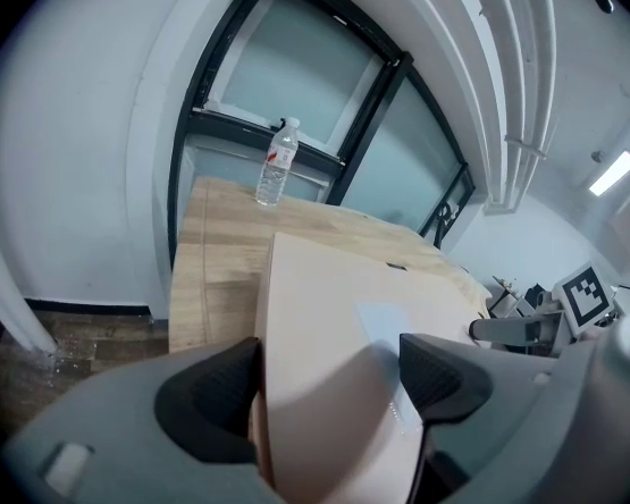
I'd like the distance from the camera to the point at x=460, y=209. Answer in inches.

approx. 91.2 inches

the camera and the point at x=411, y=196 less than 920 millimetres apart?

no

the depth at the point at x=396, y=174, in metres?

approx. 1.319 metres

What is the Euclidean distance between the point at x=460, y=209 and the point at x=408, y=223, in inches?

approx. 58.3 inches

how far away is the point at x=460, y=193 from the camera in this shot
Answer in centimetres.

approx. 209.7 centimetres

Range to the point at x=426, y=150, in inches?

approx. 50.6 inches

